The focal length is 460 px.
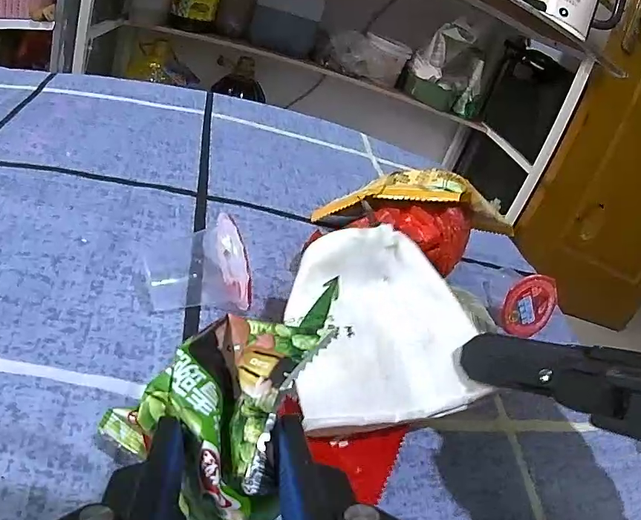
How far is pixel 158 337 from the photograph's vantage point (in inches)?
6.99

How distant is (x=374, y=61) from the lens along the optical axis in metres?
1.058

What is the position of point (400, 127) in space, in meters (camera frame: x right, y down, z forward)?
(0.257, -0.406, 1.360)

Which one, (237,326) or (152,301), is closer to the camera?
(237,326)

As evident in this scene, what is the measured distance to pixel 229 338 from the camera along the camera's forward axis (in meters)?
0.124

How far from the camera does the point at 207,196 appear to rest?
0.284m

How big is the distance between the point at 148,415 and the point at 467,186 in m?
0.232

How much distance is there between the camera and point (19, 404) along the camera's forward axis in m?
0.126

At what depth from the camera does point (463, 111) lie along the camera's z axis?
116.2 centimetres

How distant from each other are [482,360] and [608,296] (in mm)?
1541

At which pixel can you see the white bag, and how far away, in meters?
(374, 335), 0.175 meters

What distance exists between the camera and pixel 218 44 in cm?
105.7

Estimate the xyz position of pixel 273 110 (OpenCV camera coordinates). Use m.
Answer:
(-0.044, -0.157, 0.458)

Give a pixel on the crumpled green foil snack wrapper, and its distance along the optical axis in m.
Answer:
[226,417], 0.111 m

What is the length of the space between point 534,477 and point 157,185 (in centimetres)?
27.6

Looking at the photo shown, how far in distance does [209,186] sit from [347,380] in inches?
7.17

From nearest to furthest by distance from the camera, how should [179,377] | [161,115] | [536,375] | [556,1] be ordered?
[179,377] → [536,375] → [161,115] → [556,1]

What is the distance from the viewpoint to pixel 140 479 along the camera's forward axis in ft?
0.269

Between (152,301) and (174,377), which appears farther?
(152,301)
